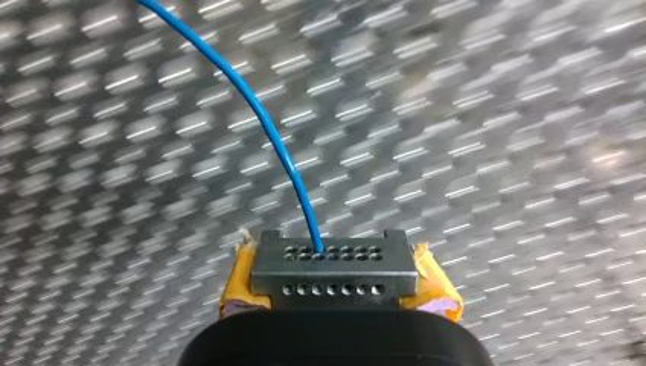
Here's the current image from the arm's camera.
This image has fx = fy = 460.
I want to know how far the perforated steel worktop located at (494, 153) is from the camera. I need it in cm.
17.0 centimetres
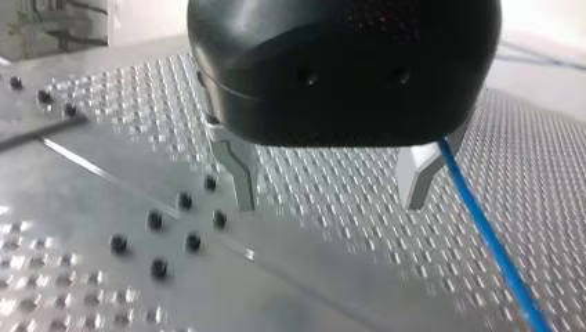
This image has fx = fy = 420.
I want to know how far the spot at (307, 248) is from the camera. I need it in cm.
29.2 centimetres
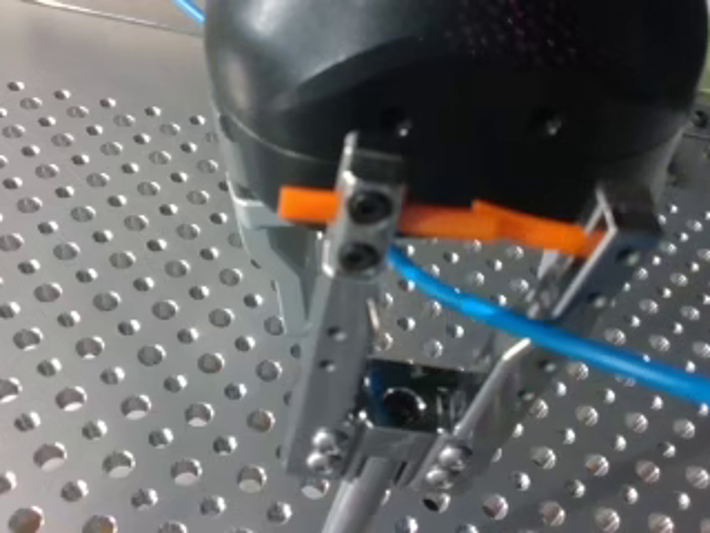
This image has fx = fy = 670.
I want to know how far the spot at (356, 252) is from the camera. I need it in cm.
6.8 centimetres
